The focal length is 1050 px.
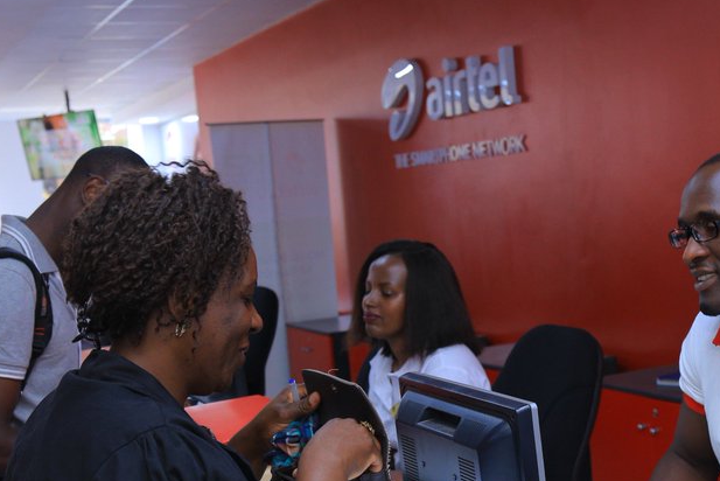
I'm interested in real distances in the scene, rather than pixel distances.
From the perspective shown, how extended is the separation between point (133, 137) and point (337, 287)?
9.08 m

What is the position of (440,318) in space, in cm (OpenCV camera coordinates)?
(24, 23, 315)

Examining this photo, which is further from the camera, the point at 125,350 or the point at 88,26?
the point at 88,26

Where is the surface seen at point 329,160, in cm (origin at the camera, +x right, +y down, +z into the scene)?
(-21, -57, 758)

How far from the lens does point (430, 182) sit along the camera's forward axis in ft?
20.7

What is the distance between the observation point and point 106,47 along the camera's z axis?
30.0ft

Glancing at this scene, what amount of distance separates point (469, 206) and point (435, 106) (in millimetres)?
629

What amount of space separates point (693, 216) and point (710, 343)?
0.30 meters

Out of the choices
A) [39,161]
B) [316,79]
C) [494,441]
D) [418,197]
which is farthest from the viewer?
[39,161]

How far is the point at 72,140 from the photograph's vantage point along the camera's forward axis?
10.9m

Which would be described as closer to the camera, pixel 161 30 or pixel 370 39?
pixel 370 39

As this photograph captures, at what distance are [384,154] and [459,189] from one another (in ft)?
3.20

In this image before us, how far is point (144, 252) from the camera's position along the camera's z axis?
1.35 m

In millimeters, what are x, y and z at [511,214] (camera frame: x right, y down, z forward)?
(801, -138, 5508)

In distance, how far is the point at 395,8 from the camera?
648 centimetres

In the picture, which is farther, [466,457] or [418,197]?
[418,197]

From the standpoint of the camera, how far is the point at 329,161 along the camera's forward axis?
758 centimetres

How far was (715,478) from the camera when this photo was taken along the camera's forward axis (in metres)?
2.19

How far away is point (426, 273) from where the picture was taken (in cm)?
318

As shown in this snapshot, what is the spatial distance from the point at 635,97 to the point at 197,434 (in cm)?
360

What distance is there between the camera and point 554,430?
9.23 feet

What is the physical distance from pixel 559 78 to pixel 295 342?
9.42ft

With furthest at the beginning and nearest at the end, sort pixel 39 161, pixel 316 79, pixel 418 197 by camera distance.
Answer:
1. pixel 39 161
2. pixel 316 79
3. pixel 418 197
